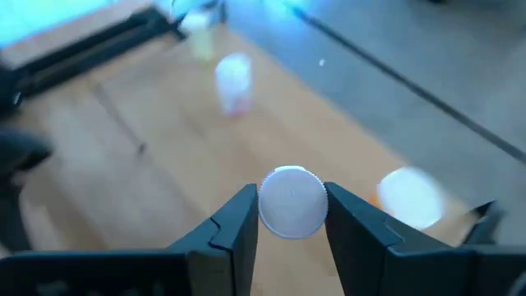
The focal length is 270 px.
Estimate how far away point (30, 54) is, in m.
0.538
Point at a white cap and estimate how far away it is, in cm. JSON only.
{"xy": [292, 193], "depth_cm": 9.5}
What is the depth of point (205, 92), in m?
0.326
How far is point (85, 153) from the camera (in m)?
0.440
